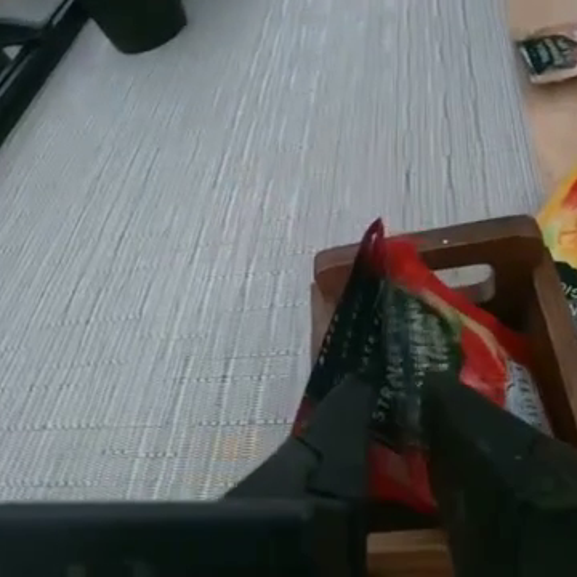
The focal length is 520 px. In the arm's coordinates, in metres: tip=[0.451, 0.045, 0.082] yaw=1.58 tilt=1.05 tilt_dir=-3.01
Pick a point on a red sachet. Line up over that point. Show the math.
Red sachet: at (444, 347)
Spot straight below the gripper: (399, 410)
Offset right in the picture ≈ 0.012 m
Offset up in the picture ≈ 0.021 m
Picture right, in the arm's axes = (cos(yaw), sin(yaw)) = (cos(1.58), sin(1.58)) = (-0.009, 1.000)
Picture up, in the arm's axes = (-sin(yaw), cos(yaw)) = (-1.000, -0.009)
Move = offset right × picture right + offset up × picture up = 0.012 × (-0.009, 1.000) + 0.021 × (-1.000, -0.009) = (-0.021, 0.012) m
Goal = tip + move = (0.451, 0.045) + (-0.021, 0.012) = (0.430, 0.057) m
Distance to move = √((-0.021)² + 0.012²) = 0.024 m
Lined up before moving (within 0.02 m)? 0.024 ≥ 0.02, so no
